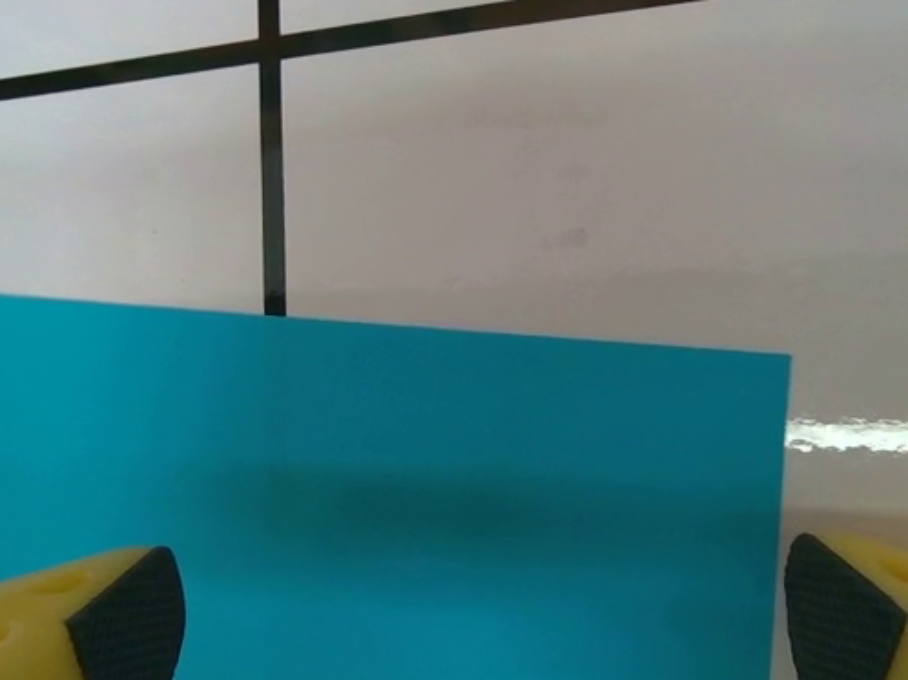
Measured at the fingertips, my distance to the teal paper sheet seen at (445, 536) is 0.013 meters.
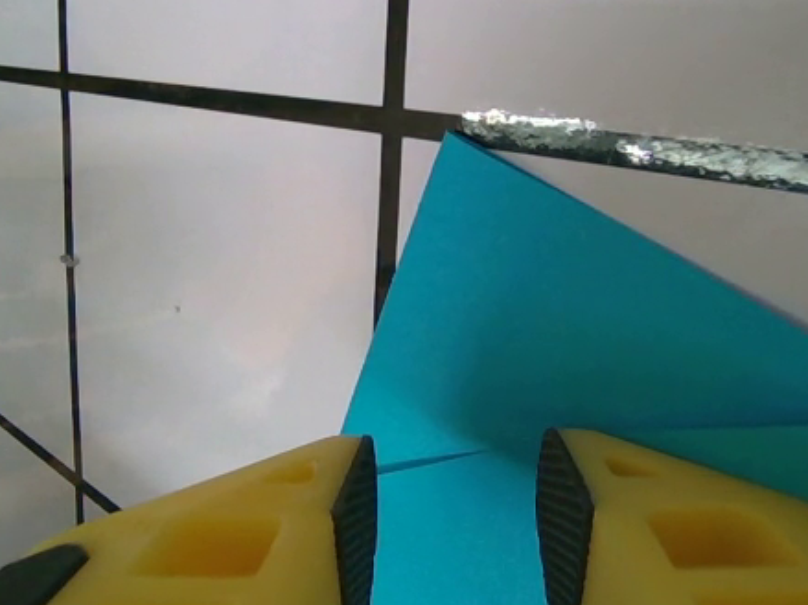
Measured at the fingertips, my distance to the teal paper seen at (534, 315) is 0.022 meters.
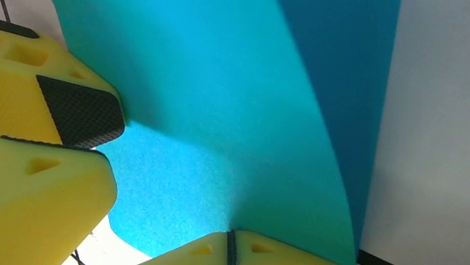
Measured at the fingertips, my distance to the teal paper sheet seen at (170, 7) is 0.065 meters.
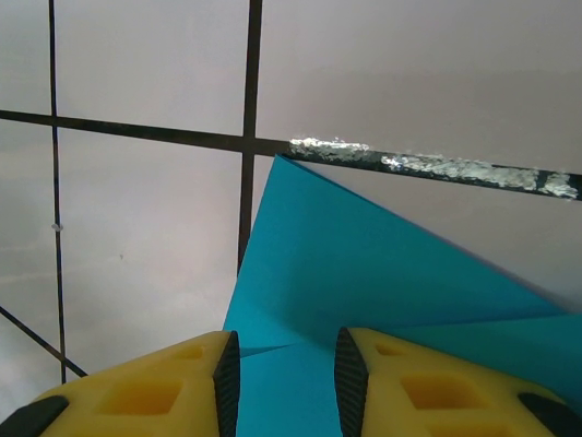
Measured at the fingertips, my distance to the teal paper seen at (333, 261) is 0.022 meters.
